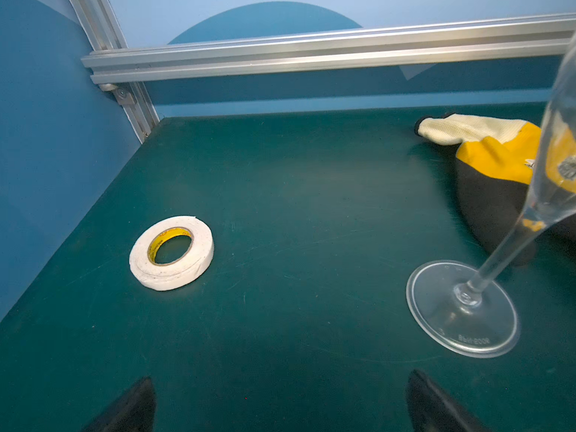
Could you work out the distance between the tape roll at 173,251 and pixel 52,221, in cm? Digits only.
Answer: 19.0
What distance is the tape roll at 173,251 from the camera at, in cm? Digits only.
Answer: 22.7
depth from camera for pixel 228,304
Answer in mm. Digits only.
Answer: 190
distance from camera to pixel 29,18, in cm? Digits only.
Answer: 30.0
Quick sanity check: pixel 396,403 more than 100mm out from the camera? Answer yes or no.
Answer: Yes.
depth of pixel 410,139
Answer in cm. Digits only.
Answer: 33.4
